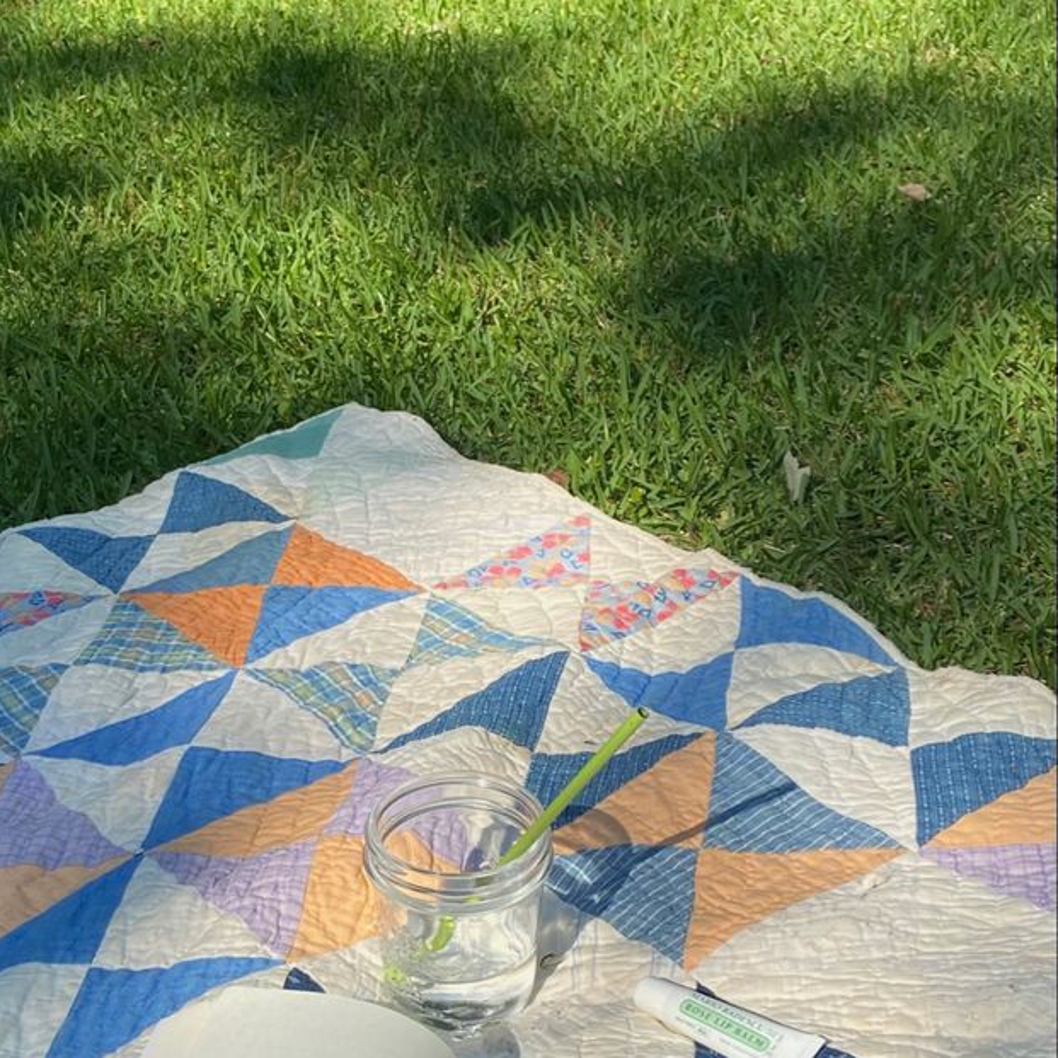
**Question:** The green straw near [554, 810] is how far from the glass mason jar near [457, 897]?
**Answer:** 5.5 centimetres or so.

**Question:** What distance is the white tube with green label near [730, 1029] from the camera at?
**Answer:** It's roughly 113.1 centimetres from the lens.

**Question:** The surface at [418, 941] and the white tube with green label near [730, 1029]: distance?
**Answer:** Estimated: 13.6 centimetres.

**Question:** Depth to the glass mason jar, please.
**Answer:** 111.8 centimetres.

